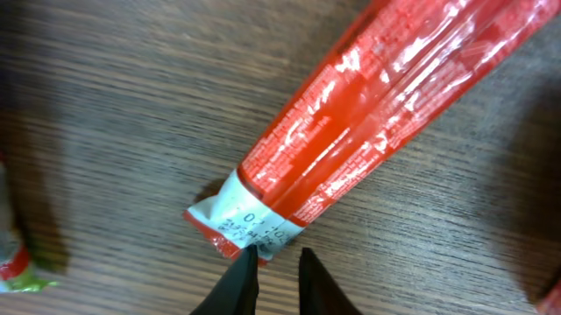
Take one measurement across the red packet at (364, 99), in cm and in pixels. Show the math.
Physical size ≈ 2.9 cm
Edge pixels: (326, 55), (403, 144)
Size in pixels = √((403 - 326)² + (144 - 55)²) = 118 px
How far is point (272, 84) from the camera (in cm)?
7.6
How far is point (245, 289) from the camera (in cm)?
7.0
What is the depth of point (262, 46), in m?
0.07
